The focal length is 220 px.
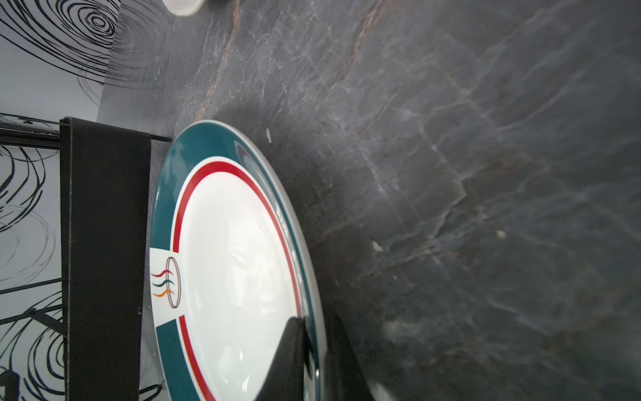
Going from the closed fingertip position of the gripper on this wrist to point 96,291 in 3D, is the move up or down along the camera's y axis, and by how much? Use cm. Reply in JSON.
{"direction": "down", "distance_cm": 2.2}

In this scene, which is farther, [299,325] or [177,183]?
[177,183]

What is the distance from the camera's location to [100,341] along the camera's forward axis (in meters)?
0.198

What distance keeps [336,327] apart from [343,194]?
0.048m

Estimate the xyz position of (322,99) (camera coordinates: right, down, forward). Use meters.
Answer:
(0.004, -0.042, 0.101)

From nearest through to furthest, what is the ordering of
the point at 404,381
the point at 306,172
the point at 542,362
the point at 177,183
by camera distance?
the point at 542,362
the point at 404,381
the point at 306,172
the point at 177,183

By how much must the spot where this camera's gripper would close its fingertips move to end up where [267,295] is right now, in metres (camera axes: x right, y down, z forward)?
(-0.023, -0.003, 0.024)

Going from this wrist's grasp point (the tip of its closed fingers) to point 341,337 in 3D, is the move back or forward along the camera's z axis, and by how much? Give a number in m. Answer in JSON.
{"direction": "back", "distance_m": 0.017}

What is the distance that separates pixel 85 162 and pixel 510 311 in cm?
25.6

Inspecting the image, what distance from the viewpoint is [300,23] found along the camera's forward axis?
4.30 inches

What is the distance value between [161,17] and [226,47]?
159 millimetres

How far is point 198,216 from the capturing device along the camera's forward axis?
161 millimetres

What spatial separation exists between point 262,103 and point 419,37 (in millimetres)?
86

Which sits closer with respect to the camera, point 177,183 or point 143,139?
point 177,183

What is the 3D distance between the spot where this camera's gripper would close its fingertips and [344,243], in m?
0.036

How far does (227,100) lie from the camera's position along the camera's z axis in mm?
156

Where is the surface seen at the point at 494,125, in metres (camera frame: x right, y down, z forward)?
(0.050, -0.019, 0.062)

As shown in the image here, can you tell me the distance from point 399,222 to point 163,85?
279mm

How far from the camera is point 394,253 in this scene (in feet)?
0.267

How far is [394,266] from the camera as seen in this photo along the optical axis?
81 millimetres

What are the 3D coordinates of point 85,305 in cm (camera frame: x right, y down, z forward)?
(-18.9, 8.2, 18.6)

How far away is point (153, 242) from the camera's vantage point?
0.614ft

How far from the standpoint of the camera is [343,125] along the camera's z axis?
0.094m

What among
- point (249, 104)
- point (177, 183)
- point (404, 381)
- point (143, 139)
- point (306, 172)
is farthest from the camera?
point (143, 139)

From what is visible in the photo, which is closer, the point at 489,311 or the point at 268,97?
the point at 489,311

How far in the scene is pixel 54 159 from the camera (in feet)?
2.158

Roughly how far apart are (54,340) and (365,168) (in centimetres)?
88.8
